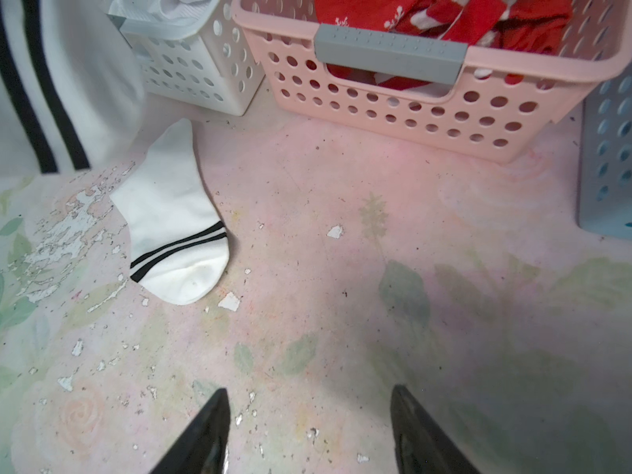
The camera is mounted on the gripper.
horizontal and vertical end effector correction for the pink basket at (372, 111)	Right 5.2 cm; up 8.2 cm.
the loose sock at (175, 230) forward offset from the gripper tips along the approach axis	14.7 cm.
side shift to align with the loose sock at (175, 230)	Left 11.1 cm.
fingertips to the pink basket at (372, 111) along approach axis	16.6 cm.
